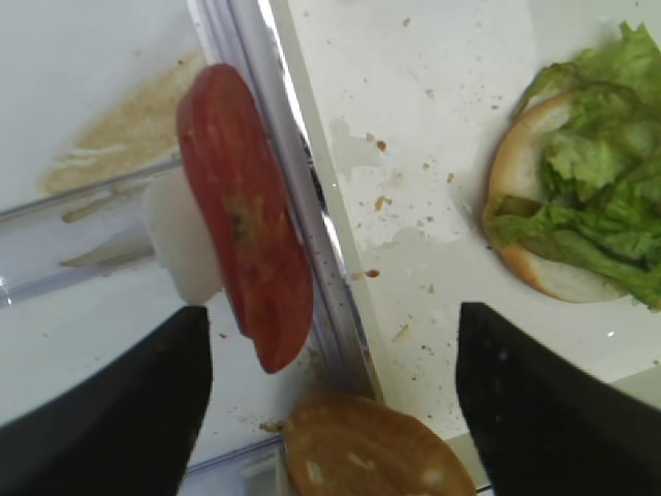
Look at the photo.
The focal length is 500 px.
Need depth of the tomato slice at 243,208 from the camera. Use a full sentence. The tomato slice at 243,208 sits 13.7 cm from the camera.
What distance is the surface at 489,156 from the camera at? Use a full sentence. The surface at 489,156 lies at roughly 20.5 cm from the camera.
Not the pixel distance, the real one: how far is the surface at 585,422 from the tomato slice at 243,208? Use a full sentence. The distance separating the surface at 585,422 and the tomato slice at 243,208 is roughly 9.5 cm.
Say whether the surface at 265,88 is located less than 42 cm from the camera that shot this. yes
